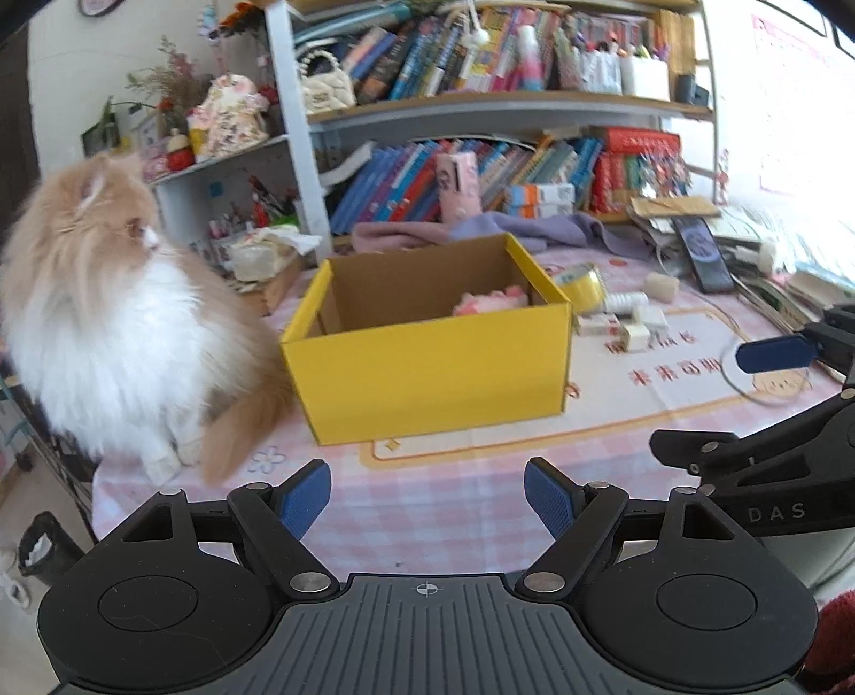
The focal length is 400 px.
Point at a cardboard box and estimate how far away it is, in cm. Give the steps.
Location: (420, 370)
Edge pixels: (286, 358), (570, 320)
Span in the image = sqrt((570 - 286)^2 + (358 - 320)^2) = 287 px
Real span ≈ 23.6 cm
Distance from the camera = focal length * real span / span in the image = 400 * 23.6 / 287 = 32.9 cm
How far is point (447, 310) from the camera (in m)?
0.529
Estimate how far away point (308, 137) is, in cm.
68.0
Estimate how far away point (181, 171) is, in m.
0.734
